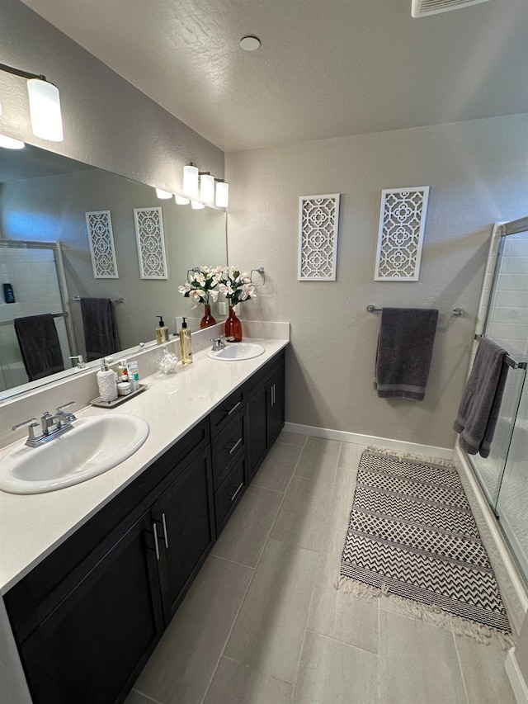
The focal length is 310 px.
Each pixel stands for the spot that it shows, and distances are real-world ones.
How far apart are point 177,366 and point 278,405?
37.2 inches

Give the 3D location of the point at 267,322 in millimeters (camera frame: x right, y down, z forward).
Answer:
(31, -249, 2613)

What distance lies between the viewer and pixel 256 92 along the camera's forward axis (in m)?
1.59

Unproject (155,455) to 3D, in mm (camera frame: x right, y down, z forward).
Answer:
(-360, 345, 1035)

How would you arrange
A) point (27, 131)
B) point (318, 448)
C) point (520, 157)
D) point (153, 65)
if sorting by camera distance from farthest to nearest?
1. point (318, 448)
2. point (520, 157)
3. point (153, 65)
4. point (27, 131)

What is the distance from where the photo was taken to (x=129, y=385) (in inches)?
59.4

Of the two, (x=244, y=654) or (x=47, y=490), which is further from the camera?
(x=244, y=654)

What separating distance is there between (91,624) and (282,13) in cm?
204

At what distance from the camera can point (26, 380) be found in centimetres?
121

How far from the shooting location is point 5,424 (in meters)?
1.09

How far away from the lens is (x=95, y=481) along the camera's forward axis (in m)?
0.91

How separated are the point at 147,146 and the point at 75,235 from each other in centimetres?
70

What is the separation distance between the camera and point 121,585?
3.14ft

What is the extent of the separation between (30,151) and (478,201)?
2.36m

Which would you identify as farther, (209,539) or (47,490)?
(209,539)

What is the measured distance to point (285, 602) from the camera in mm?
1404

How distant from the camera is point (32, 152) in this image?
1.14 metres

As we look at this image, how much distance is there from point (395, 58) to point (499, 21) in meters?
0.36

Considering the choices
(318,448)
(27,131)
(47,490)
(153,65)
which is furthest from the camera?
(318,448)

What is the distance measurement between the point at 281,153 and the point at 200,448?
2.12 metres

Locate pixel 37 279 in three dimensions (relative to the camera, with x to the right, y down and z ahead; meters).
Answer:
(-0.89, -0.29, 1.23)

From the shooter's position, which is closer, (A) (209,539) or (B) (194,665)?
(B) (194,665)

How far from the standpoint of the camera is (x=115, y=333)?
1.63 m
